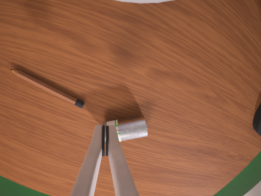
[request] please estimate depth for the spot at pixel (40, 180)
A rough figure will do.
[reply] Roughly 0.25 meters
[request] Along the viewing direction, how far away is the spot at pixel (243, 95)? A rough figure will do.
[reply] Roughly 0.20 meters
[request] Say the depth of the spot at pixel (145, 160). A rough figure will do.
[reply] Roughly 0.24 meters
[request] For this image, determine the depth of the pencil located at (49, 88). A rough figure will do.
[reply] Roughly 0.16 meters
[request] Which sits closer to the camera, the battery located at (129, 127) or the spot at pixel (252, 131), in this frame?
[reply] The battery located at (129, 127)
[request] Which of these is closer to the viewer: the spot at pixel (147, 82) or the spot at pixel (228, 132)?
[reply] The spot at pixel (147, 82)
[request] What depth does the camera see the spot at pixel (233, 85) at? A rough figure will do.
[reply] Roughly 0.19 meters
